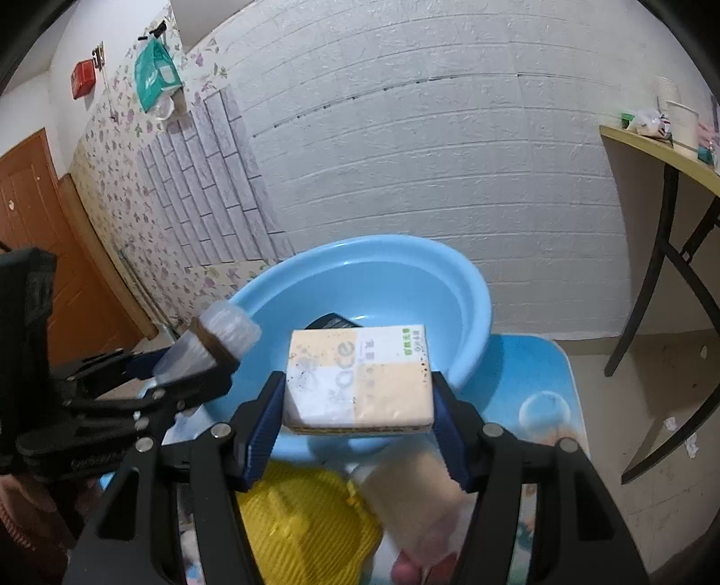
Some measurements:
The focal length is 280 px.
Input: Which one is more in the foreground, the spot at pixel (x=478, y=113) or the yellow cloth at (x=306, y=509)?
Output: yellow cloth at (x=306, y=509)
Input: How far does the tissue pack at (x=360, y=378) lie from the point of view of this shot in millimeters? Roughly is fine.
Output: 111
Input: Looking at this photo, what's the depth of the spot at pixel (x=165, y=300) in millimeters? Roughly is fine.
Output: 1388
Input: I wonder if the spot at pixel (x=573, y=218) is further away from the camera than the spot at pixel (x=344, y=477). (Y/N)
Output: Y.
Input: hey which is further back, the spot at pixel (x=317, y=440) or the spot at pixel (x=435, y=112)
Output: spot at pixel (x=435, y=112)
